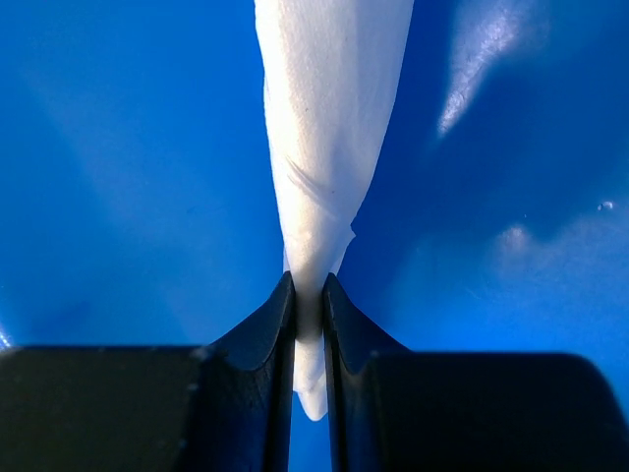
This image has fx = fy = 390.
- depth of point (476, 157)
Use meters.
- 0.140 metres
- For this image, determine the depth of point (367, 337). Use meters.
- 0.086 metres
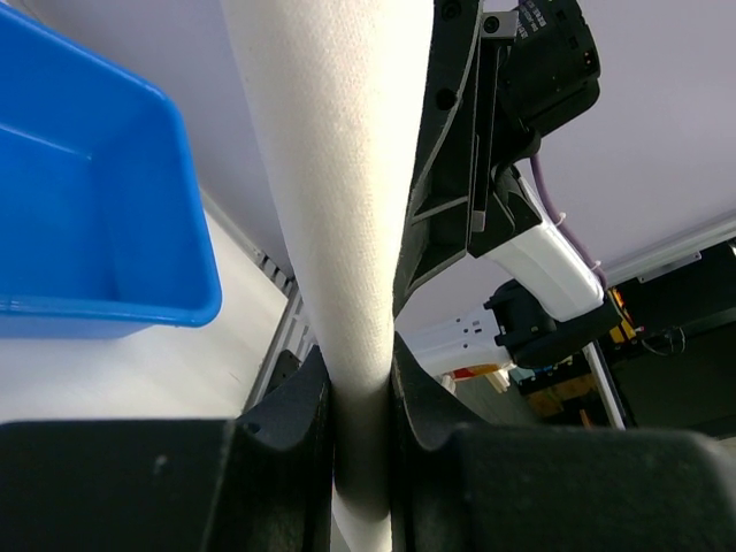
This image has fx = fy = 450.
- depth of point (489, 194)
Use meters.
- 0.284 metres
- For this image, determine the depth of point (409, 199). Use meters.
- 0.157 metres
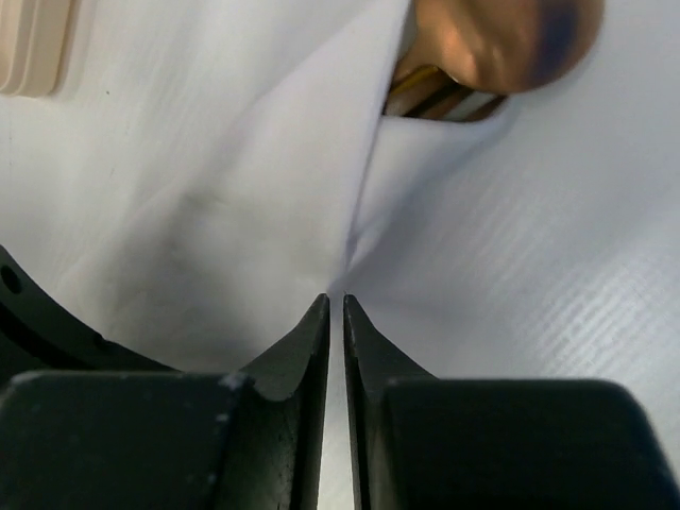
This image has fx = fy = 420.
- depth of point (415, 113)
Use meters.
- 0.133 metres
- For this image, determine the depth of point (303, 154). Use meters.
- 0.148 metres
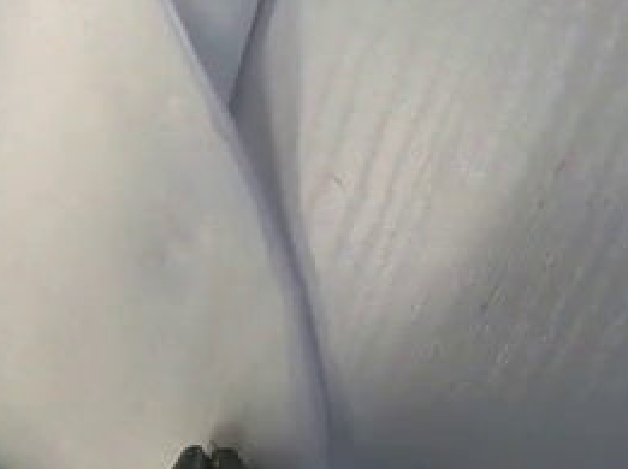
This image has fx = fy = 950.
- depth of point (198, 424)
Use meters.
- 0.154 metres
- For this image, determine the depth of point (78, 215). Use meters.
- 0.175 metres
